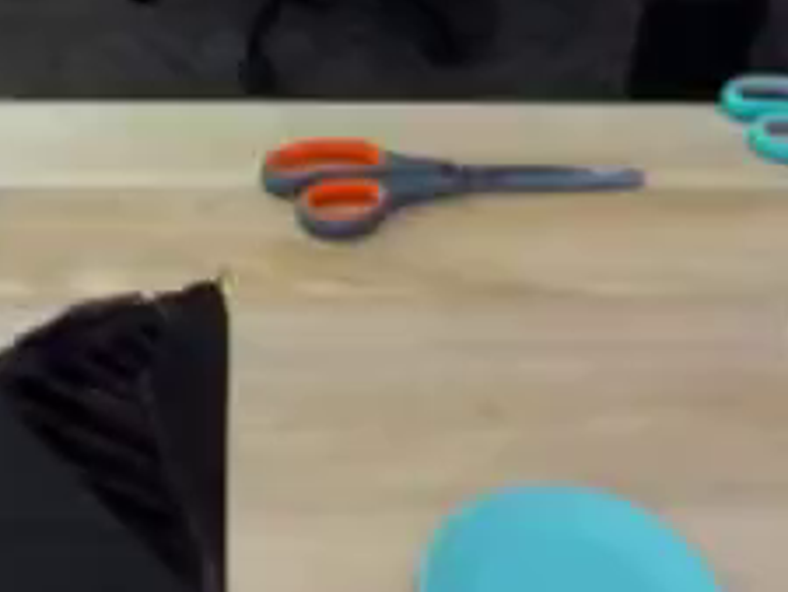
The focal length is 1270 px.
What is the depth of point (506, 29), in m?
2.66
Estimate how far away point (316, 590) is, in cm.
48.8
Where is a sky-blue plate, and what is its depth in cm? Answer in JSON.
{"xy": [562, 579], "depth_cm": 48.7}
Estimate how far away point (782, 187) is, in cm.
70.7
